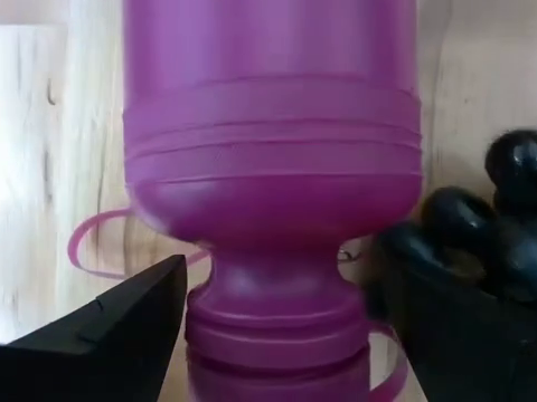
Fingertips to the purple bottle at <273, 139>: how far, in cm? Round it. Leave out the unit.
5
